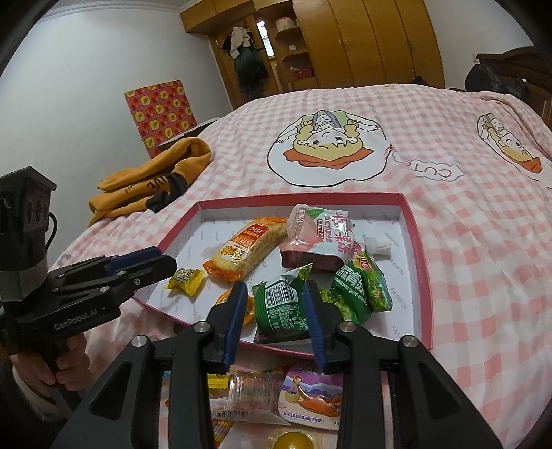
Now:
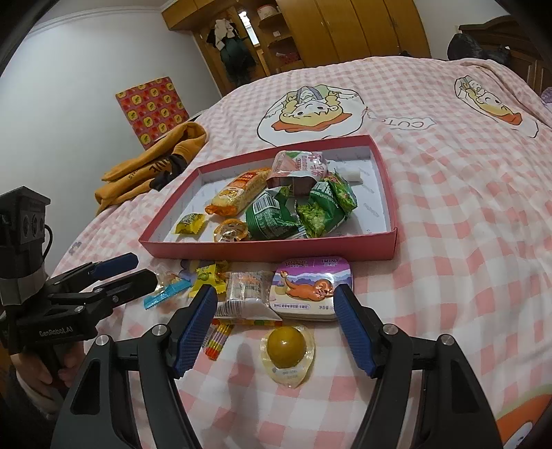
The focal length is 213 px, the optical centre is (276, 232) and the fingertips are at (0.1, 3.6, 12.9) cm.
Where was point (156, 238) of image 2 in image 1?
[145, 295]
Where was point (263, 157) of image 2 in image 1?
[275, 203]
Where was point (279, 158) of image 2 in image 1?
[298, 218]
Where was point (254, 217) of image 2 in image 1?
[266, 311]
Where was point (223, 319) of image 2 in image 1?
[226, 420]
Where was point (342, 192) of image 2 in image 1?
[375, 287]
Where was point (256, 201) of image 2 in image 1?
[268, 287]
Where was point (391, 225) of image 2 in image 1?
[422, 325]
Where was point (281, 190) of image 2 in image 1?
[299, 273]
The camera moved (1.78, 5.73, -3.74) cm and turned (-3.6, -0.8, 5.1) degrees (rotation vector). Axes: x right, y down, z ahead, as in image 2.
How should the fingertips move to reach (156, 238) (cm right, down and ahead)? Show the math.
In image 1: (145, 295)
Lens distortion: too large to triangulate
Depth ≈ 25.9 cm
Right of the camera ≈ -16.4 cm
Down from the camera ≈ 0.9 cm
Offset = (right, down, depth) − fingertips = (-16.4, 0.9, 25.9) − (0.1, 3.6, 12.9) = (-16.5, -2.7, 13.0) cm
If I closed now, would that point be between the fingertips? no
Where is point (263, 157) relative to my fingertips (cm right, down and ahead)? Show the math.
In image 1: (275, 203)
Lens distortion: too large to triangulate
Depth ≈ 30.0 cm
Right of the camera ≈ -2.0 cm
Down from the camera ≈ -11.0 cm
Offset = (right, down, depth) − fingertips = (-2.0, -11.0, 30.0) − (0.1, 3.6, 12.9) = (-2.1, -14.6, 17.1) cm
If I closed now, would that point be between the fingertips? no
